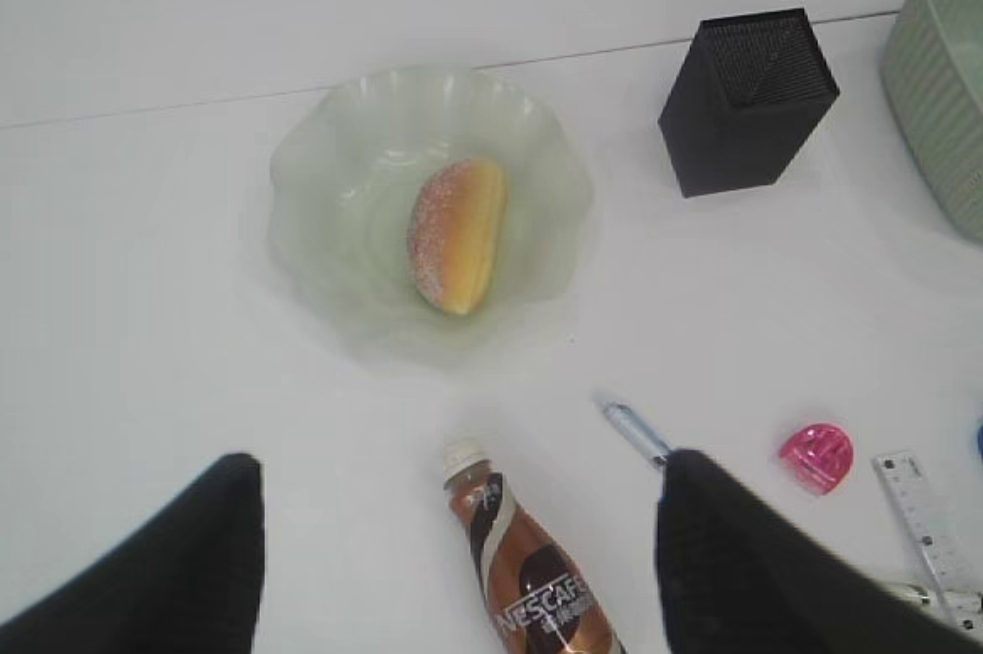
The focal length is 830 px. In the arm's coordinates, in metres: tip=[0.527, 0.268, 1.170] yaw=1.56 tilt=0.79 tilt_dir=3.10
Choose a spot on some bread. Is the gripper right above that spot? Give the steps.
Bread: pixel (456, 219)
Where the gripper would land: (430, 629)
Offset right in the picture ≈ 0.012 m
Offset up in the picture ≈ 0.245 m
Picture right, in the arm's axes = (cos(yaw), sin(yaw)) = (cos(1.56), sin(1.56)) = (0.011, 1.000)
Picture up, in the arm's axes = (-sin(yaw), cos(yaw)) = (-1.000, 0.011)
Move = offset right × picture right + offset up × picture up = 0.012 × (0.011, 1.000) + 0.245 × (-1.000, 0.011) = (-0.245, 0.015) m
New position = tip + move = (0.527, 0.268) + (-0.245, 0.015) = (0.282, 0.283) m
Distance to move = √((-0.245)² + 0.015²) = 0.245 m
Lined up (within 0.02 m)? 0.245 ≥ 0.02, so no
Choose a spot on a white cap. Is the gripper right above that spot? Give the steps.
White cap: pixel (464, 454)
Where the gripper would land: (430, 629)
Offset right in the picture ≈ 0.019 m
Offset up in the picture ≈ 0.096 m
Picture right, in the arm's axes = (cos(yaw), sin(yaw)) = (cos(1.56), sin(1.56)) = (0.011, 1.000)
Picture up, in the arm's axes = (-sin(yaw), cos(yaw)) = (-1.000, 0.011)
Move = offset right × picture right + offset up × picture up = 0.019 × (0.011, 1.000) + 0.096 × (-1.000, 0.011) = (-0.096, 0.020) m
New position = tip + move = (0.527, 0.268) + (-0.096, 0.020) = (0.431, 0.288) m
Distance to move = √((-0.096)² + 0.020²) = 0.098 m
Lined up (within 0.02 m)? 0.098 ≥ 0.02, so no
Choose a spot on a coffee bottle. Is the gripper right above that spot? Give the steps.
Coffee bottle: pixel (565, 649)
Where the gripper would land: (430, 629)
Offset right in the picture ≈ 0.071 m
Offset up in the picture ≈ -0.011 m
Picture right, in the arm's axes = (cos(yaw), sin(yaw)) = (cos(1.56), sin(1.56)) = (0.011, 1.000)
Picture up, in the arm's axes = (-sin(yaw), cos(yaw)) = (-1.000, 0.011)
Move = offset right × picture right + offset up × picture up = 0.071 × (0.011, 1.000) + (-0.011) × (-1.000, 0.011) = (0.012, 0.071) m
New position = tip + move = (0.527, 0.268) + (0.012, 0.071) = (0.539, 0.339) m
Distance to move = √(0.012² + 0.071²) = 0.072 m
Lined up (within 0.02 m)? 0.072 ≥ 0.02, so no
